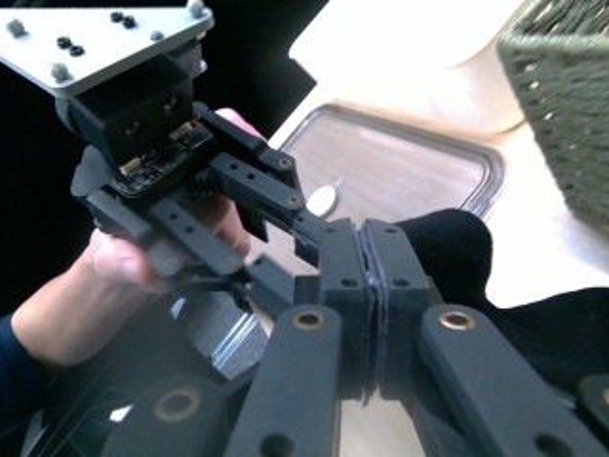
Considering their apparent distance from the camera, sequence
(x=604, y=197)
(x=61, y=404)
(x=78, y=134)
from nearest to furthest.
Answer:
(x=78, y=134) < (x=604, y=197) < (x=61, y=404)

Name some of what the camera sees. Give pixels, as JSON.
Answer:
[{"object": "sock", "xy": [585, 343]}]

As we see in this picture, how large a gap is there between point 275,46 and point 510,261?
1224mm

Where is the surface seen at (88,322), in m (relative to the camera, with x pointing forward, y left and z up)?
(0.372, 0.190, -0.083)

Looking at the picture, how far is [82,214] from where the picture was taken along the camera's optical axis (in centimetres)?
123.3

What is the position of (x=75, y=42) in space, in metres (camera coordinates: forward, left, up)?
(0.142, 0.077, 0.063)

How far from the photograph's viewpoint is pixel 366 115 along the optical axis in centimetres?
43.1

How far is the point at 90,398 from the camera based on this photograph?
0.434m

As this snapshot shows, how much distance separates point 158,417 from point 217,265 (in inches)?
4.09

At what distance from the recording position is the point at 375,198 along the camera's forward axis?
35.0 cm

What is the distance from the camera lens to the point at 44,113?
1090 millimetres

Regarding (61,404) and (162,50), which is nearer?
(162,50)

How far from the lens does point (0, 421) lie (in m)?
0.419

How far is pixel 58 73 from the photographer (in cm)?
13.2

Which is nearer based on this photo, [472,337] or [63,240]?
[472,337]

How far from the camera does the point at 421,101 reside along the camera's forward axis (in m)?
0.330

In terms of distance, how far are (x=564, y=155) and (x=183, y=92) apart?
0.572 feet

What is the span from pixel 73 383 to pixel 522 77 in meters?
0.480
